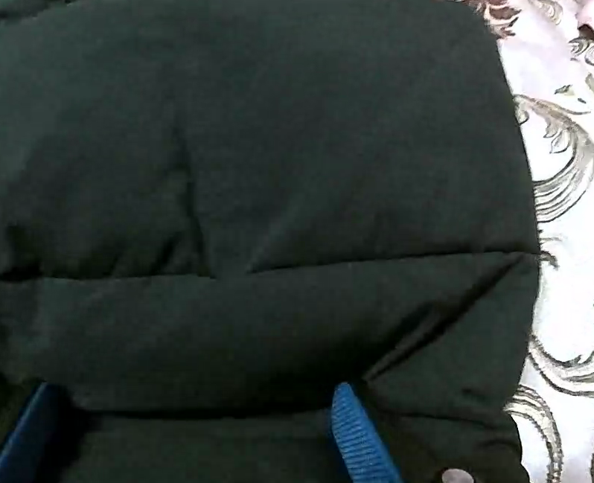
[request] Range to point (124,84) in inches? Answer in a sentence.
[reply] It's 4.5 inches away.
[request] How much extra distance from the camera does the jacket seen at (186,136) have compared with point (1,453) in inches? Tell me briefly.
[reply] Looks like 1.9 inches.
